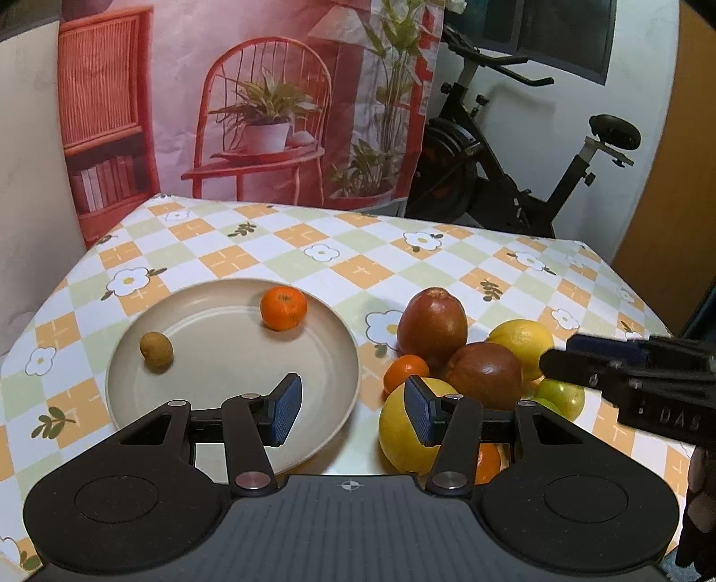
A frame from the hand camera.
[request] What's the depth to the lemon at [524, 343], in millimetres?
[reply] That's 253 mm.
[request] Tell me the distance from the viewpoint to pixel [283, 100]. In millimetres, please.
[reply] I'd estimate 774 mm.
[request] How far back from the lens is the small brownish-yellow fruit at [155, 352], in millimetres?
[reply] About 225 mm.
[request] Is the gap between the camera and the beige plate at [216, 365] smaller than 140 mm? Reply YES or NO.
[reply] NO.
[request] What's the depth to the printed backdrop at [251, 103], in millimetres?
[reply] I'd say 717 mm.
[request] Is the big yellow citrus at [398, 430] more in the foreground than the tangerine at [283, 308]? Reply YES or NO.
[reply] YES.
[request] How far from the lemon at [524, 343] is the checkered flowered cloth at [340, 269], in millimetres?
[reply] Approximately 219 mm.
